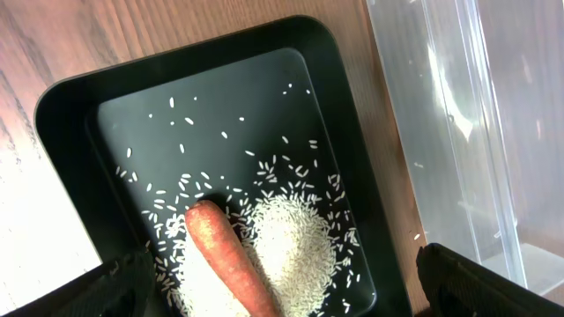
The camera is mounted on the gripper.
From the surface at column 152, row 82 to the surface at column 41, row 187 it is 10.4 cm.
The surface at column 152, row 82 lies at roughly 19.7 cm from the camera.
Relative to the camera, the surface at column 477, row 249 sits at a depth of 20.7 cm.
From the viewpoint of this photo, the surface at column 41, row 187 is 19.4 cm away.
The surface at column 23, row 79 lies at roughly 18.5 cm from the camera.
From the surface at column 155, row 40 to the surface at column 133, row 92 it is 4.1 cm.
